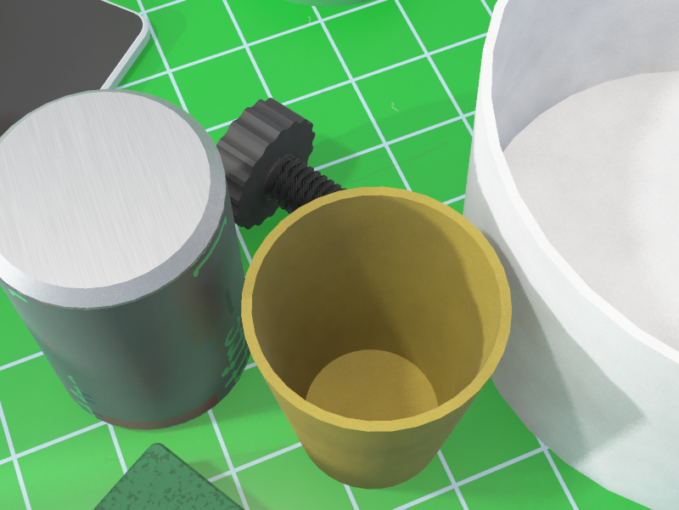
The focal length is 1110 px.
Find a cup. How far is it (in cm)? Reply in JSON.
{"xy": [375, 328], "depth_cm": 39.8}
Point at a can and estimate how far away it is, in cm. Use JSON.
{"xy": [124, 255], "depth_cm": 30.9}
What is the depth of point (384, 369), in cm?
40.6
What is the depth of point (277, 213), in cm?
44.2
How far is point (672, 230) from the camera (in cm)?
43.2
